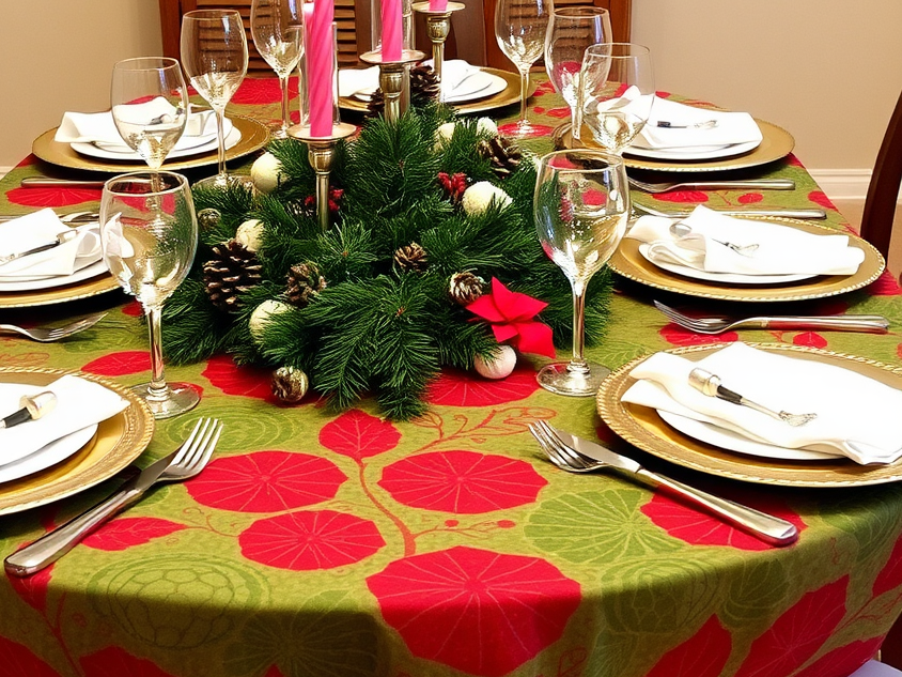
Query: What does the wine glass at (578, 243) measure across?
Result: ~7 cm
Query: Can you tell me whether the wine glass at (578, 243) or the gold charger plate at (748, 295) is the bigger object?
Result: The gold charger plate
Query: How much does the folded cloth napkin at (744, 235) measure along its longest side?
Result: ~26 cm
